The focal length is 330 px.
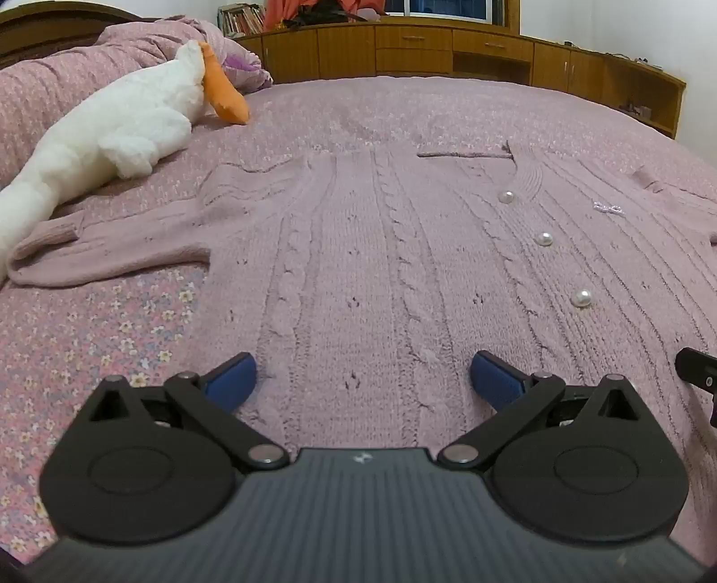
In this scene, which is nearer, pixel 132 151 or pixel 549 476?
pixel 549 476

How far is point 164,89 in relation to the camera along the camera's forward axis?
1.589ft

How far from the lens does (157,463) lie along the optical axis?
1.94 inches

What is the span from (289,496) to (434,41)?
2615 mm

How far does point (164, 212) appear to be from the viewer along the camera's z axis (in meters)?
0.305

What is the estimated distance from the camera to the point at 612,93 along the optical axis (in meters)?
1.684

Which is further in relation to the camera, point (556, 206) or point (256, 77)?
point (256, 77)

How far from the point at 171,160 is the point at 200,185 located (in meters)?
0.215

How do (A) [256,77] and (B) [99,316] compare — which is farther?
(A) [256,77]

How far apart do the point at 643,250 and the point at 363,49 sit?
237.4cm

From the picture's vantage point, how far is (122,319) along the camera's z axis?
182 mm

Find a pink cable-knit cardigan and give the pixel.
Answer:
(371, 250)

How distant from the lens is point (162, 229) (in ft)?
0.895

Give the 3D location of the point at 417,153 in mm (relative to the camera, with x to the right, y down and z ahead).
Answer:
(67, -156, 395)

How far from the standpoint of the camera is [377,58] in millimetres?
2005

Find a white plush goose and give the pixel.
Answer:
(112, 130)

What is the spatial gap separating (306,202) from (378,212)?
6.7 cm

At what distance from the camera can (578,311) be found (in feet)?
0.566

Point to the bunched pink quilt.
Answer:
[67,58]

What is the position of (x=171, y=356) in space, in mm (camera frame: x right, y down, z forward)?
(-105, 42, 157)
